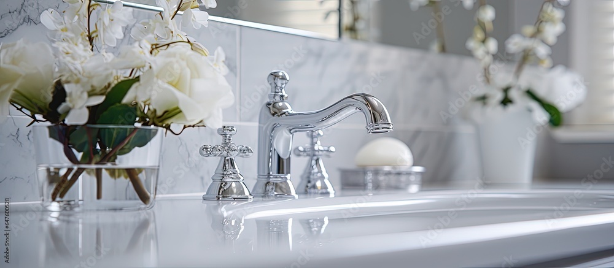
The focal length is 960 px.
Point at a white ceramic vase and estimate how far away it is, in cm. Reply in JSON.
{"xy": [508, 147], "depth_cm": 159.0}
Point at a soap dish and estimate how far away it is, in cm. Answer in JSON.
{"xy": [382, 178], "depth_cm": 134.3}
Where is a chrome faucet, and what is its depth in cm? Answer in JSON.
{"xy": [301, 121], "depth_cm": 113.1}
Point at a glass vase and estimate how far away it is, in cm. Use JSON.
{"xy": [97, 167], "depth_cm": 92.3}
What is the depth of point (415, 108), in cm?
156.9
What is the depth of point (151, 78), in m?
0.907
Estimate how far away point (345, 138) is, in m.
1.430
